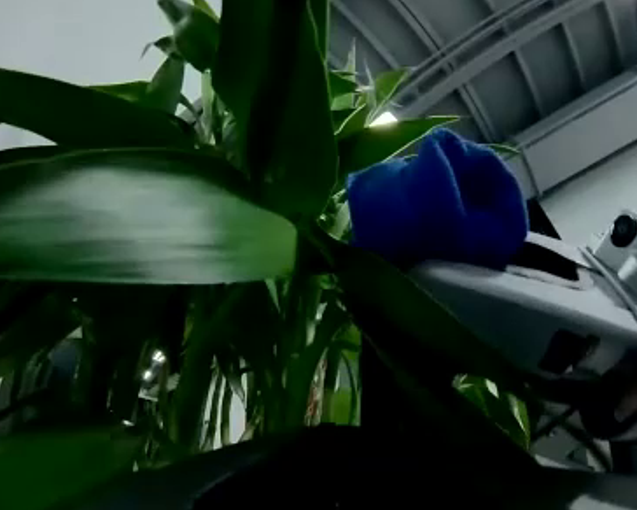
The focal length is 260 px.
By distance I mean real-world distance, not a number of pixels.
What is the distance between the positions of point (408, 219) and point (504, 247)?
4.1 cm

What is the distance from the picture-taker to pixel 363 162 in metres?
0.253

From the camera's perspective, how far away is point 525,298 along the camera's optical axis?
0.075 metres

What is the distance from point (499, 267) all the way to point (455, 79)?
218.4 cm

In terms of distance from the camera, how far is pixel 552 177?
1.729 meters

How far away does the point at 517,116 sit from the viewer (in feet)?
5.750

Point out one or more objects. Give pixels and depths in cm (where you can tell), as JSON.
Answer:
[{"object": "cloth", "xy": [440, 204], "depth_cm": 9.4}, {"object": "dark leaf", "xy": [377, 300]}]

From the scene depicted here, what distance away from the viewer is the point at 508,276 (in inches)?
3.35

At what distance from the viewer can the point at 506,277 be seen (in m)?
0.085

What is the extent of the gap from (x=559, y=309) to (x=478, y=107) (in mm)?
2345

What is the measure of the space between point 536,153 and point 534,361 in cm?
236.2

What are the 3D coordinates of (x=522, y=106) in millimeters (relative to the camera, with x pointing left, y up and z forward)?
(-1578, 1253, 1690)

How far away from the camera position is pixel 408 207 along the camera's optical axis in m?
0.101

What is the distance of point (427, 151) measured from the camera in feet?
0.311

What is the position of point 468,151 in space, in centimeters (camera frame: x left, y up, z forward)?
(-5.8, 4.3, 9.5)
